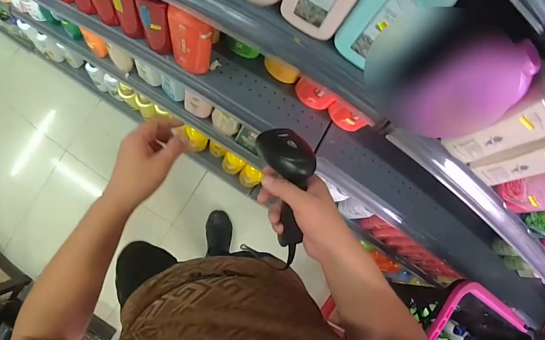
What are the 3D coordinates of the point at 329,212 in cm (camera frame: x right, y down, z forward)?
(7.3, 5.3, 42.4)

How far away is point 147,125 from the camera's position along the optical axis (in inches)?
17.34

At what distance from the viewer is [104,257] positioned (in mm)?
386

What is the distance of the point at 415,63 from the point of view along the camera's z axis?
1.215 feet

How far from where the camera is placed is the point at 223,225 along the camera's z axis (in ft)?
4.65

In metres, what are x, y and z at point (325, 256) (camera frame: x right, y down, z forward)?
(0.071, 0.108, 0.419)

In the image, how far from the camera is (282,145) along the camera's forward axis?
0.44 m

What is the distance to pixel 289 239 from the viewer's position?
46.9 cm

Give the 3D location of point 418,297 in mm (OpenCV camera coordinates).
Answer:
(433, 356, 858)

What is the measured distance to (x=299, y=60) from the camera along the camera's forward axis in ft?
1.38

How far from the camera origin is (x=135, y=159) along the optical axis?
40.7 centimetres

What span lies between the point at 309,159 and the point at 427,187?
50.2 cm

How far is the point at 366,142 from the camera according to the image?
76.6 centimetres
